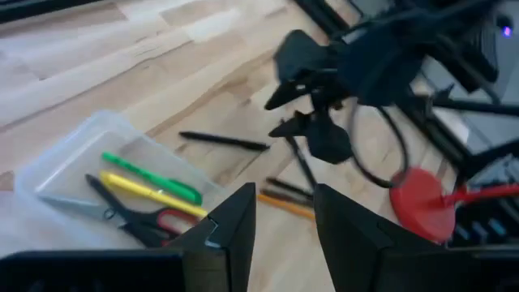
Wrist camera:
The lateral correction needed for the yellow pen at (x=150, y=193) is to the left.
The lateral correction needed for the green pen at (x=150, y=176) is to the left.
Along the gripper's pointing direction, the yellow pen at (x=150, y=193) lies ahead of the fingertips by nineteen centimetres.
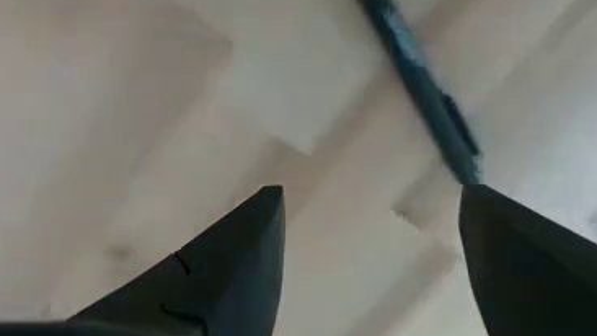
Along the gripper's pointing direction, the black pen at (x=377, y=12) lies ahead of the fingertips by nine centimetres.
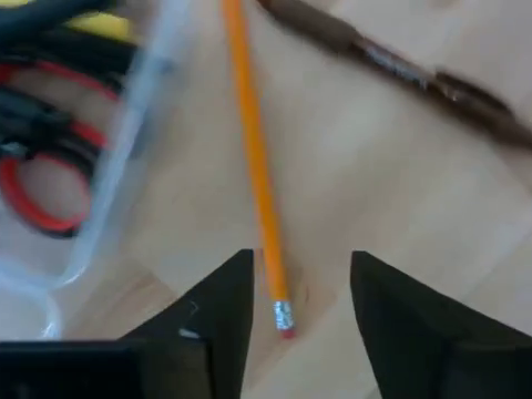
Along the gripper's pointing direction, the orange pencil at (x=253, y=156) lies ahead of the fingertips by six centimetres.
